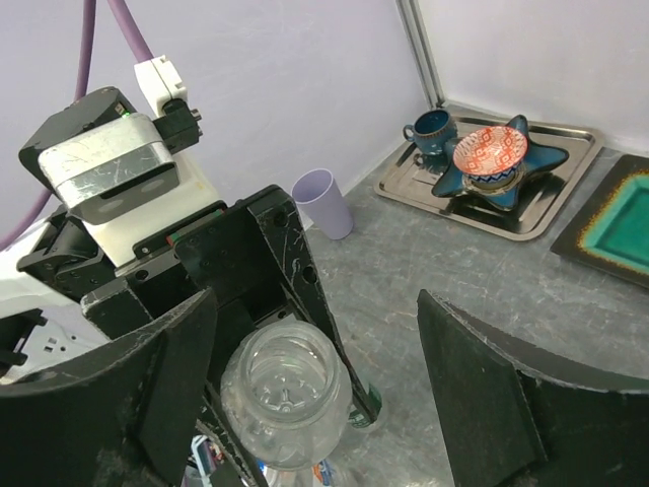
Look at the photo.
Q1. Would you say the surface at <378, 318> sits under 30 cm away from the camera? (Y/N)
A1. N

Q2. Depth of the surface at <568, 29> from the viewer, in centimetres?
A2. 59.4 cm

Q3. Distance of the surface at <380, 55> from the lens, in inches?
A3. 32.9 in

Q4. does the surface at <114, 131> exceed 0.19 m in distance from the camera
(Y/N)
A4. N

